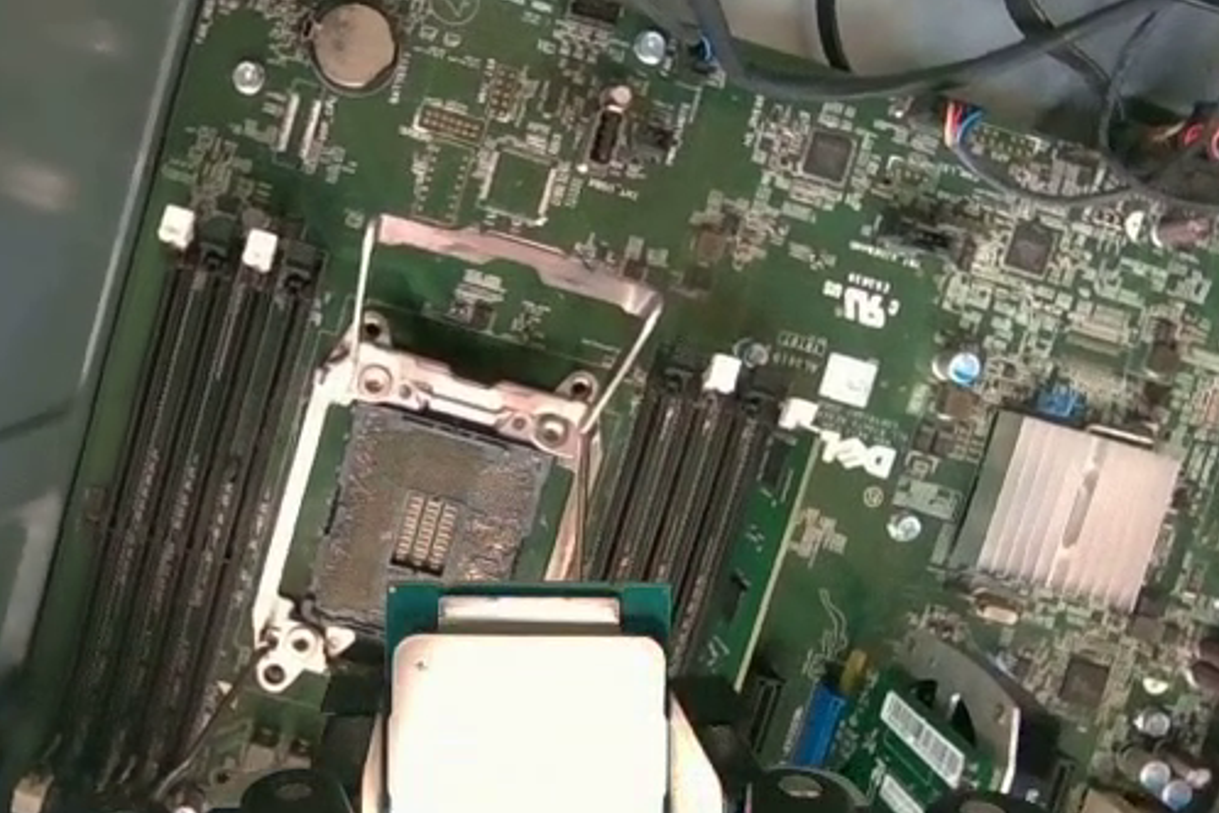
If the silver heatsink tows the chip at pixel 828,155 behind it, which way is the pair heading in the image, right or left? right
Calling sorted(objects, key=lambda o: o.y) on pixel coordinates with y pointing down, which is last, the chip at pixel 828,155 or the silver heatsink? the silver heatsink
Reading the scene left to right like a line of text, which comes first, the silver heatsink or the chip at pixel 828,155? the chip
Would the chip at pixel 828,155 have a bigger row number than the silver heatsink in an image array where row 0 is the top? no
